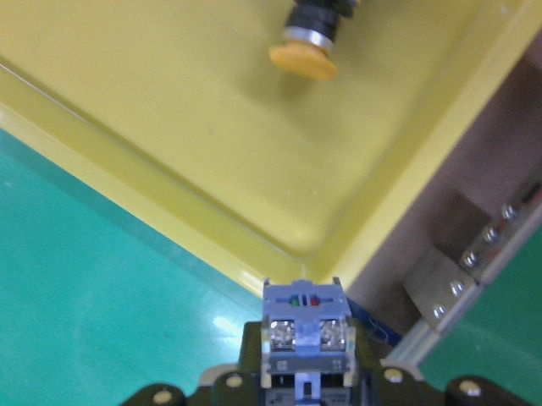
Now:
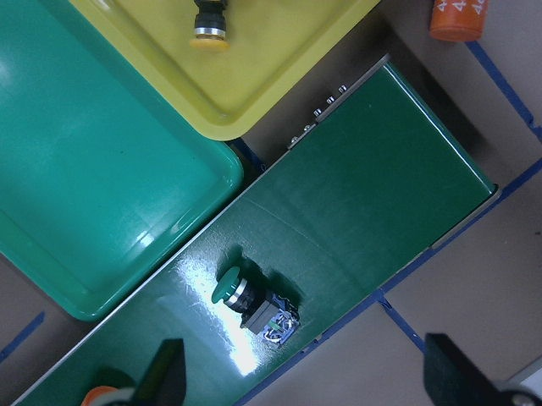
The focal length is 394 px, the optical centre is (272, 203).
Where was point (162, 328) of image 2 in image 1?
out of view
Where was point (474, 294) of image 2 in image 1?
out of view
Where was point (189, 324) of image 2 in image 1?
out of view
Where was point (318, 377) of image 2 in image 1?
out of view
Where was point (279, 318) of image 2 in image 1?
out of view
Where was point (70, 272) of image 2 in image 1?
out of view
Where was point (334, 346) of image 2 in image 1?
out of view
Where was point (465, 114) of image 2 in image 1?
out of view
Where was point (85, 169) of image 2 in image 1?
out of view
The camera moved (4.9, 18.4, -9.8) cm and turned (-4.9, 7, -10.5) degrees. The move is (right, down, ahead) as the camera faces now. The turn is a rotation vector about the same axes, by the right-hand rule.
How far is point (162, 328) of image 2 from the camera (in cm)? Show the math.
Match in image 1: out of view, so can't triangulate
Depth by eye: about 35.5 cm
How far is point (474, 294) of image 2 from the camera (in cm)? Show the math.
Match in image 1: out of view, so can't triangulate
Depth by eye: about 42.7 cm
